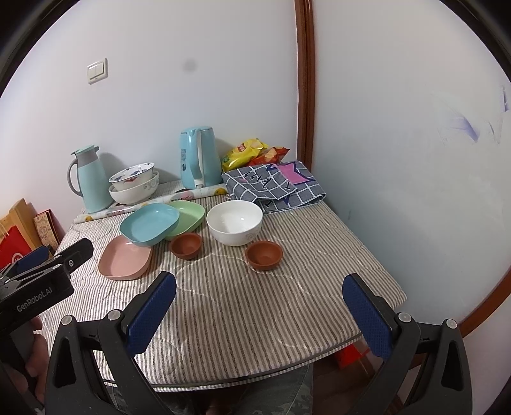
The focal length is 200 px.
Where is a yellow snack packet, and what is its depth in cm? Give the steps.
Position in the image: (249, 149)
Edges: (222, 167), (260, 141)
Span in the image = sqrt((260 - 222)**2 + (167 - 141)**2) = 46 px
Physical span ~ 16.4 cm
Distance from the camera = focal length * physical span / span in the image = 200 * 16.4 / 46 = 71.3 cm
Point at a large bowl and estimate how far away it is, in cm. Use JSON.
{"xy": [139, 193], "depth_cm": 53.1}
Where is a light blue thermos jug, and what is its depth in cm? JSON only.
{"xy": [201, 167], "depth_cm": 57.8}
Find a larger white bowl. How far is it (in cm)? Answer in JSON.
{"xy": [235, 222], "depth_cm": 46.4}
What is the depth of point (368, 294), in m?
0.08
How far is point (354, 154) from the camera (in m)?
0.55
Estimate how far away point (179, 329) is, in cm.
26.3
